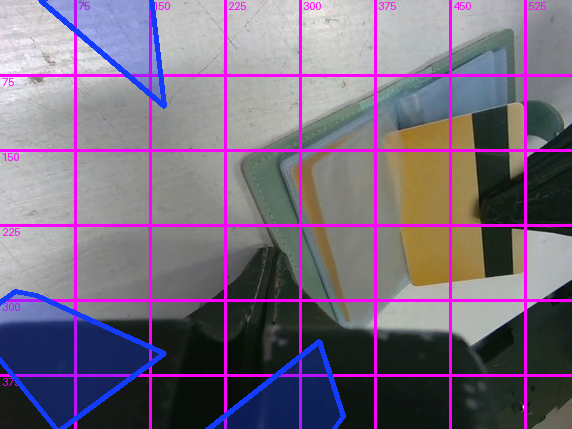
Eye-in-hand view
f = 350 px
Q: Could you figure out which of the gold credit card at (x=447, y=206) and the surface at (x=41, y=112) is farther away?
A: gold credit card at (x=447, y=206)
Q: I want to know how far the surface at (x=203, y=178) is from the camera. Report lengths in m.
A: 0.131
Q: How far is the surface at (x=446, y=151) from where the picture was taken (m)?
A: 0.155
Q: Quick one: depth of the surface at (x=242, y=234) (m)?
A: 0.145
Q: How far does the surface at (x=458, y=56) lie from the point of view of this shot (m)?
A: 0.170
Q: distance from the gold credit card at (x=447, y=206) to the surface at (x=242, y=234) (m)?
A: 0.096
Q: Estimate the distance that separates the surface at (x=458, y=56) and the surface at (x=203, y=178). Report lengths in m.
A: 0.138
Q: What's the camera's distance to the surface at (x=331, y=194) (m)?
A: 0.153
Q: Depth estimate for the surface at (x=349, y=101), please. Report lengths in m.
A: 0.151
